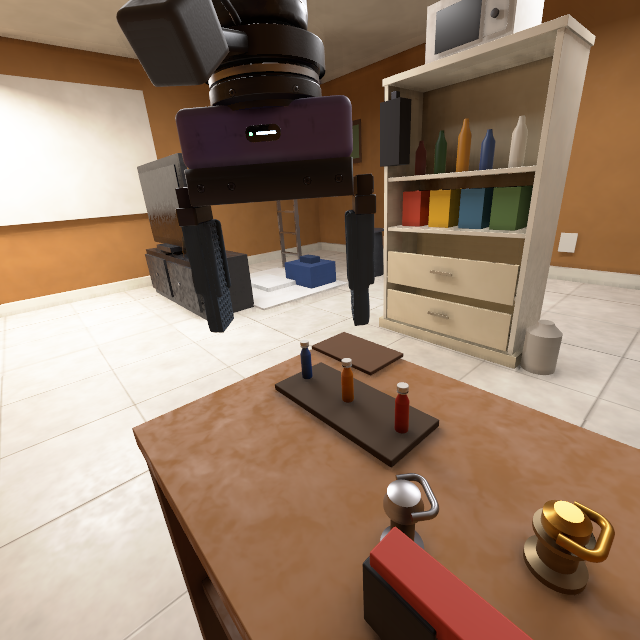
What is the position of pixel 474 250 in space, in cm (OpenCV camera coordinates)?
(113.0, -50.8, 246.3)

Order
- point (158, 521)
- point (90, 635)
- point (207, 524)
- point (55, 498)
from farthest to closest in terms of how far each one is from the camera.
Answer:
point (55, 498) → point (158, 521) → point (90, 635) → point (207, 524)

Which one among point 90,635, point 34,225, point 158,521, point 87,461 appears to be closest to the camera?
point 90,635

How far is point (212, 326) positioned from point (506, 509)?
1.395 feet

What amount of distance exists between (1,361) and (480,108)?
12.956ft

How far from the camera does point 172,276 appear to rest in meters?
3.520

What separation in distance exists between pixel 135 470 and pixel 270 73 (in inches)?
67.98

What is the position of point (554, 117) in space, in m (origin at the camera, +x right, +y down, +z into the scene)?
(1.142, -0.986, 1.641)

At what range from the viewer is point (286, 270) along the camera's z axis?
4200 millimetres

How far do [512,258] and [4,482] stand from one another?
3.021 m

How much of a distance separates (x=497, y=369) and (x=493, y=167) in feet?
4.317

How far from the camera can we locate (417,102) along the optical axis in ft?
7.877

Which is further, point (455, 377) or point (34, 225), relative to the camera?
point (34, 225)

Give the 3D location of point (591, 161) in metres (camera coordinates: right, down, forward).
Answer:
(2.669, -1.558, 3.313)

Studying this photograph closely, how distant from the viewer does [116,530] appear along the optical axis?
1.220 metres

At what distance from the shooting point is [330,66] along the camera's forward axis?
4.757 metres

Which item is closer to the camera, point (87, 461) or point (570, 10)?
point (87, 461)

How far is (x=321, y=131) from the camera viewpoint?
179 millimetres

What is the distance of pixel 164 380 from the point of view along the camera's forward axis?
220.8cm

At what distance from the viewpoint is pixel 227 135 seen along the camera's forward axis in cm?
18.1

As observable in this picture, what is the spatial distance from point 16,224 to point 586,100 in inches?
233.68

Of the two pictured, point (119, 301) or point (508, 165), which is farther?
point (119, 301)

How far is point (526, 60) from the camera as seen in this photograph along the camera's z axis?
1887 millimetres
